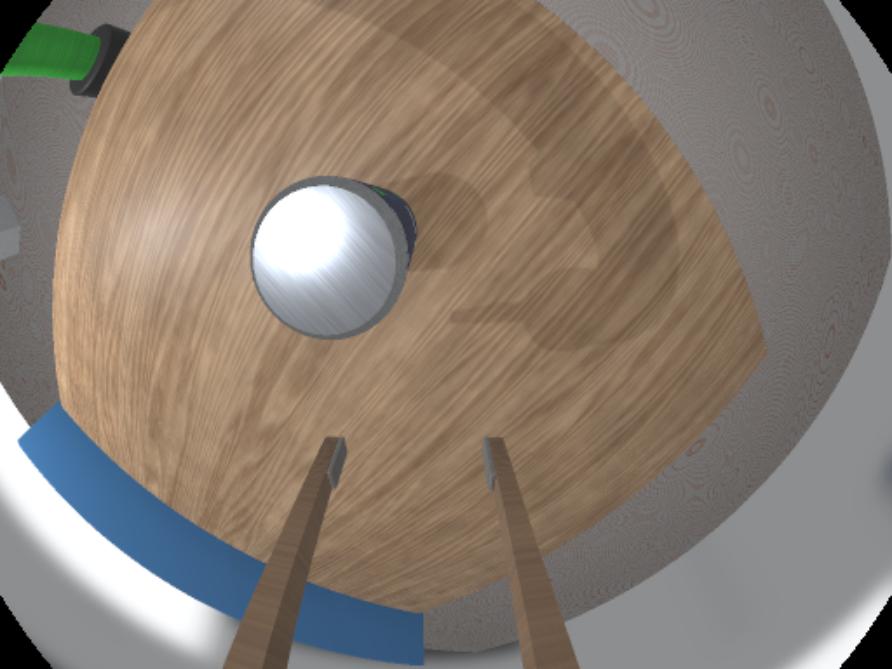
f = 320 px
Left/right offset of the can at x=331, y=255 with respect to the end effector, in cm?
left by 2.8 cm

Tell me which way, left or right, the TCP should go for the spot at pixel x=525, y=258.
right

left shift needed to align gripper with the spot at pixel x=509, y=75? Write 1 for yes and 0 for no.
0

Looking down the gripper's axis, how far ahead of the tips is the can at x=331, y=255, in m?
0.017 m

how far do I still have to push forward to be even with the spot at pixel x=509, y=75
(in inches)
5.4 in

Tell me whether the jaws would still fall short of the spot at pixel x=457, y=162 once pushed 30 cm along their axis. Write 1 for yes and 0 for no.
0

